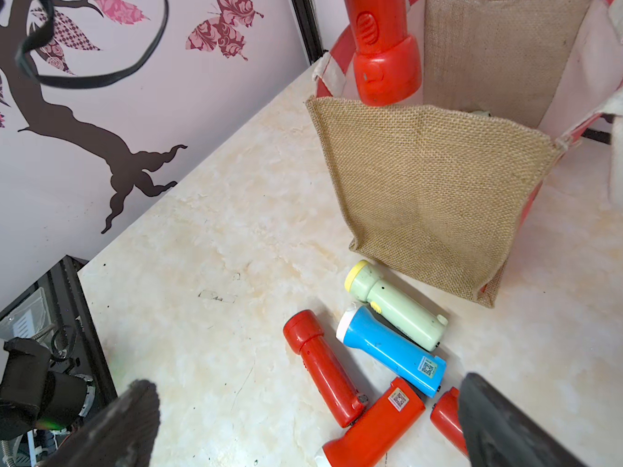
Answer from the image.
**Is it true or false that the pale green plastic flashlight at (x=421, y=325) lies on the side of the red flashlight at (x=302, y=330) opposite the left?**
True.

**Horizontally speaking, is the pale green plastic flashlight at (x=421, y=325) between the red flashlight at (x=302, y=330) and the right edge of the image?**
Yes.

